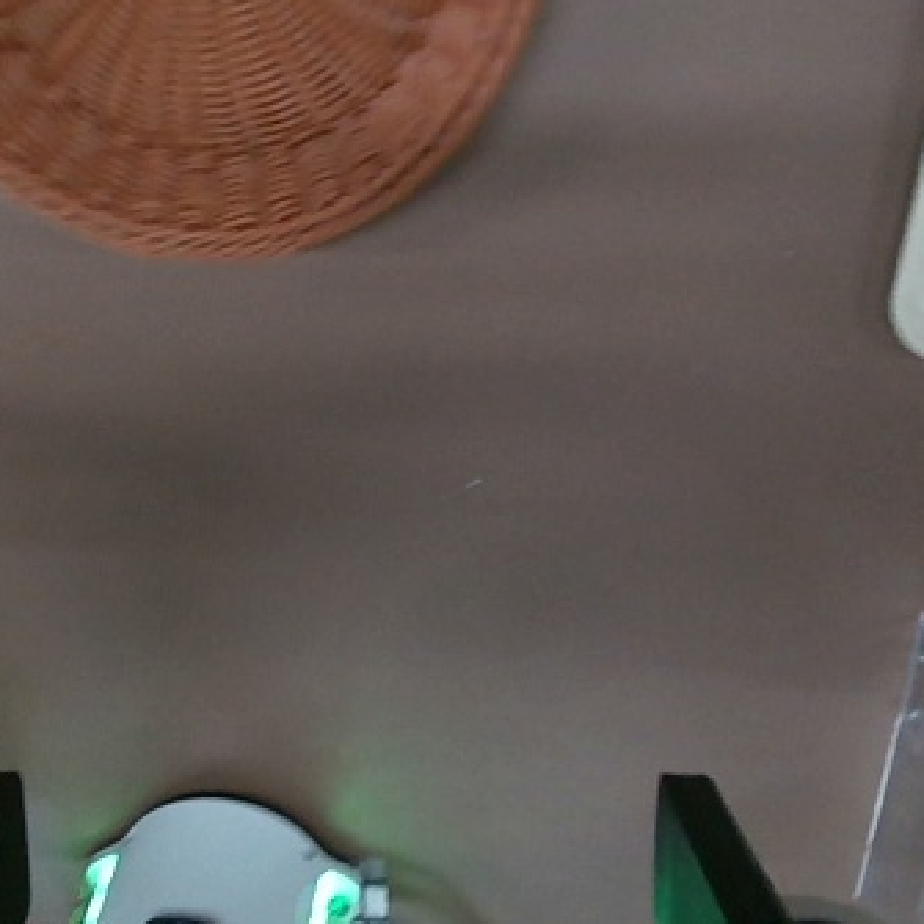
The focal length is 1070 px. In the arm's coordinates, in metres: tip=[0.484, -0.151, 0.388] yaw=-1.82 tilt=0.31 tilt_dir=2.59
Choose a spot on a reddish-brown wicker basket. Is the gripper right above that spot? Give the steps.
Reddish-brown wicker basket: at (205, 6)
Spot straight below the gripper: (473, 200)
Gap right in the picture ≈ -0.116 m
Gap up in the picture ≈ 0.087 m
Picture right, in the arm's axes = (cos(yaw), sin(yaw)) = (cos(-1.82), sin(-1.82)) = (-0.247, -0.969)
Picture up, in the arm's axes = (-sin(yaw), cos(yaw)) = (0.969, -0.247)
Move = gap right × picture right + gap up × picture up = -0.116 × (-0.247, -0.969) + 0.087 × (0.969, -0.247) = (0.113, 0.091) m
Goal = tip + move = (0.484, -0.151) + (0.113, 0.091) = (0.597, -0.060) m
Length of the move = √(0.113² + 0.091²) = 0.145 m
Lined up (within 0.02 m)? 0.145 ≥ 0.02, so no
